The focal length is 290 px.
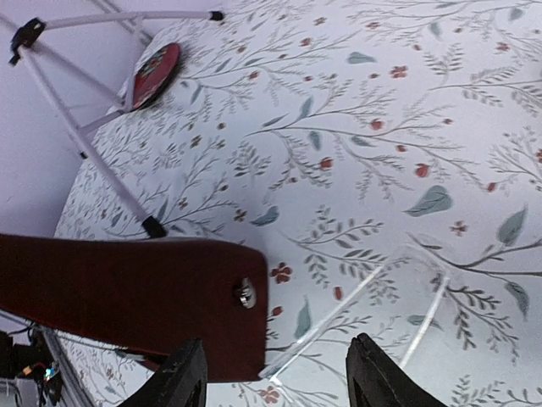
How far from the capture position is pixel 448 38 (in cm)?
20.6

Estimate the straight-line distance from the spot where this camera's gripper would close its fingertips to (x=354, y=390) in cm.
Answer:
3.2

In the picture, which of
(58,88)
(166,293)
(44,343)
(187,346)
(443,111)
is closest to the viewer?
(187,346)

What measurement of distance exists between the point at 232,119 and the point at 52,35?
0.565 metres

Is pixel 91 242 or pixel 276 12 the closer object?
pixel 91 242

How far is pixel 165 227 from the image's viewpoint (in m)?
0.306

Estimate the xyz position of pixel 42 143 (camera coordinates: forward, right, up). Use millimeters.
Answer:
(510, -528, 134)

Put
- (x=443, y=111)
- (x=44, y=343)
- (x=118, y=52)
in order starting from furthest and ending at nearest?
(x=118, y=52) > (x=44, y=343) > (x=443, y=111)

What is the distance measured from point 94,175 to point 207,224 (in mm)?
349

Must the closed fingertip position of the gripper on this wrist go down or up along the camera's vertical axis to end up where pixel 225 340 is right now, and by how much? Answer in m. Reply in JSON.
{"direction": "down", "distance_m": 0.036}

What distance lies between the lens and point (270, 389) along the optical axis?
0.184 m

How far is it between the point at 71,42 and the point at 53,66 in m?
0.073

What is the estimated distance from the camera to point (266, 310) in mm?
208

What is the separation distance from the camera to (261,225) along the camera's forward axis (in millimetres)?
241

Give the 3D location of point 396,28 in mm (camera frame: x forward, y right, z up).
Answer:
(241, 128, 178)

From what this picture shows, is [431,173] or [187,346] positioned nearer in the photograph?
[187,346]

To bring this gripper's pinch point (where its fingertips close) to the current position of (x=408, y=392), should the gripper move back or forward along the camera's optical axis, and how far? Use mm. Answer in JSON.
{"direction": "back", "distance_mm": 39}

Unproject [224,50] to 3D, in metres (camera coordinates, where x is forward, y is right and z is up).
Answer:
(0.383, -0.070, 0.223)

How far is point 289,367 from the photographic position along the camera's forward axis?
0.606ft

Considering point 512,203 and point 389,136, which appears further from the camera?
point 389,136

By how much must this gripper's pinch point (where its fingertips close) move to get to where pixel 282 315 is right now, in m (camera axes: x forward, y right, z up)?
(0.110, 0.006, -0.032)

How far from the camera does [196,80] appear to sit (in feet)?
1.285

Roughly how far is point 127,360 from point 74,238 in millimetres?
283

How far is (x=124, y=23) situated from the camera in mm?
578

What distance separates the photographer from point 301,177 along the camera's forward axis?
0.238 meters

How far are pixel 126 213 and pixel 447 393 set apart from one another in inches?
15.73

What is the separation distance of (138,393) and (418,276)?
0.548ft
